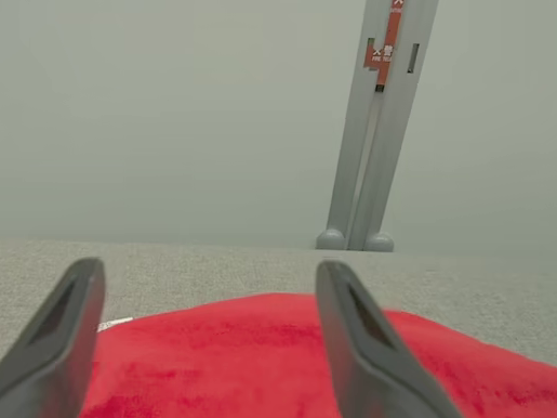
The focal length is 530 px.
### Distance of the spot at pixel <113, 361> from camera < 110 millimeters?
No.

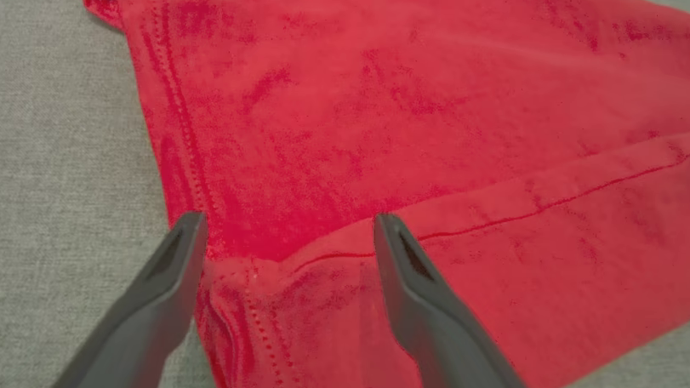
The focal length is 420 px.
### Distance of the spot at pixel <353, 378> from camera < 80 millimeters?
No.

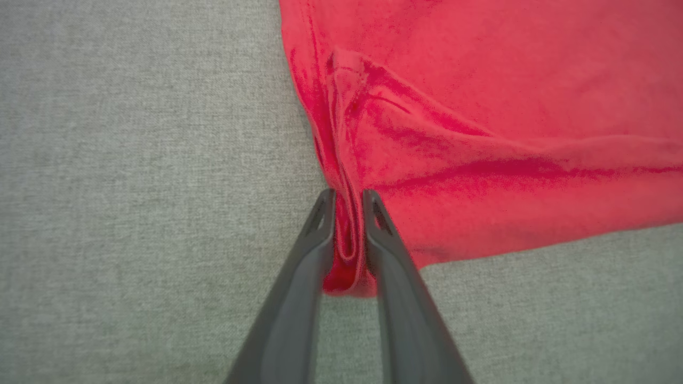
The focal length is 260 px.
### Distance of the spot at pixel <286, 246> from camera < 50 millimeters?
No.

